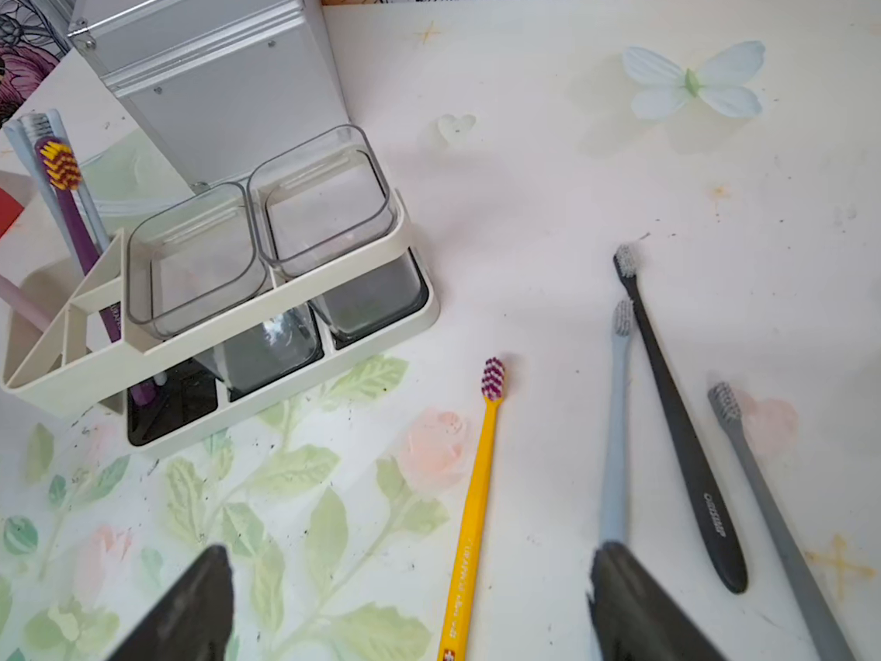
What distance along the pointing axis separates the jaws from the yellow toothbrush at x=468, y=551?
12 cm
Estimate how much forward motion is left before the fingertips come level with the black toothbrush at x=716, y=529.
11 cm
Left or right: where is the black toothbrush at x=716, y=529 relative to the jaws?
right
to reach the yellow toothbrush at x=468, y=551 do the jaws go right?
yes
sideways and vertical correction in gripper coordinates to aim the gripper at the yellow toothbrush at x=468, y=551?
right by 3 cm, then down by 16 cm
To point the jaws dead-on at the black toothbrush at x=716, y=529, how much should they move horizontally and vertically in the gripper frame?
right by 15 cm, then down by 13 cm
